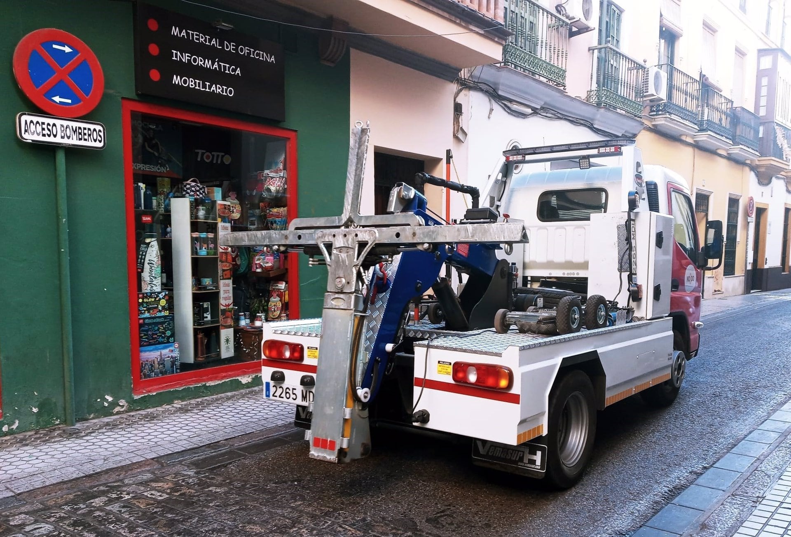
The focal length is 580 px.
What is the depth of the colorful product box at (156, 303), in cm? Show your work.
Opposite edges: (138, 304), (169, 304)
Real span ≈ 33.8 cm
Apparent span = 169 - 138 = 31 px
Depth = focal length × real span / apparent span = 580 × 33.8 / 31 = 632.4 cm
